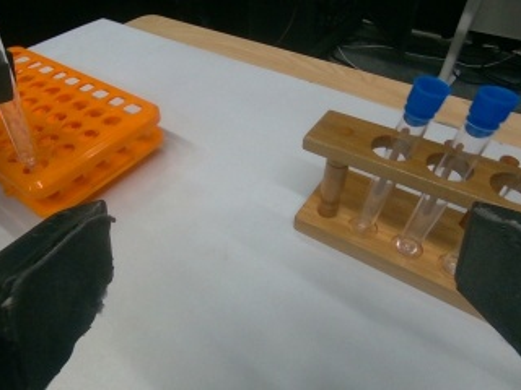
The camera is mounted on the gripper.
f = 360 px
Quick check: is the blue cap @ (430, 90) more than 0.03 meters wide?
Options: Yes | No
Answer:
No
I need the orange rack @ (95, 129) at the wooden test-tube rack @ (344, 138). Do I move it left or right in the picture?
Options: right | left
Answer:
right
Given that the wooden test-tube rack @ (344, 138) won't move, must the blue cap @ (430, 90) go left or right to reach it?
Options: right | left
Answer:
left
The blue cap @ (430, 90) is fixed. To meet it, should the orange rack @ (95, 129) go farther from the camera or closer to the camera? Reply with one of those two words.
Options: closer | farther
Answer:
closer
